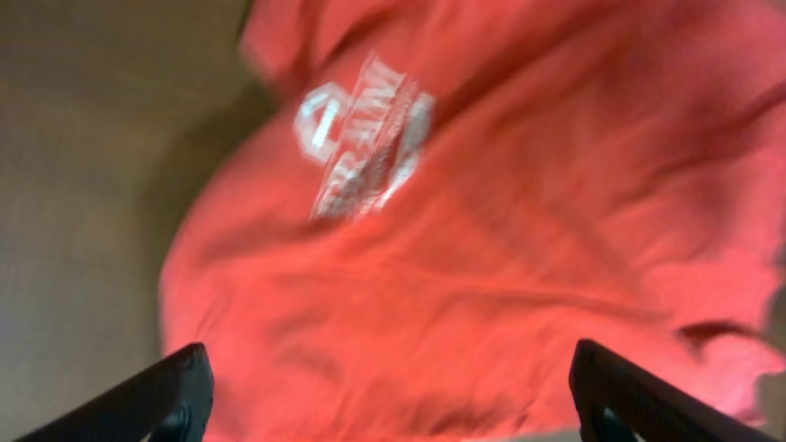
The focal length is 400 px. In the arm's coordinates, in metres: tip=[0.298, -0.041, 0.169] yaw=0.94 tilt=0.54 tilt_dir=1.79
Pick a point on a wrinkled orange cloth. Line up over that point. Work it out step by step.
Wrinkled orange cloth: at (500, 195)
Spot straight below the gripper: (292, 258)
Error right in the image: about 0.159 m
Error up in the image: about 0.043 m
Image right, in the arm's axes = (cos(yaw), sin(yaw)) = (cos(0.94), sin(0.94)) = (0.590, 0.808)
Image up, in the arm's axes = (-sin(yaw), cos(yaw)) = (-0.808, 0.590)
Move = error right * image right + error up * image up = 0.159 * (0.590, 0.808) + 0.043 * (-0.808, 0.590) = (0.059, 0.154) m
Goal = tip + move = (0.298, -0.041) + (0.059, 0.154) = (0.357, 0.113) m
Distance to move = sqrt(0.059^2 + 0.154^2) = 0.165 m
Lined up to begin with (within 0.02 m)? 0.165 >= 0.02, so no
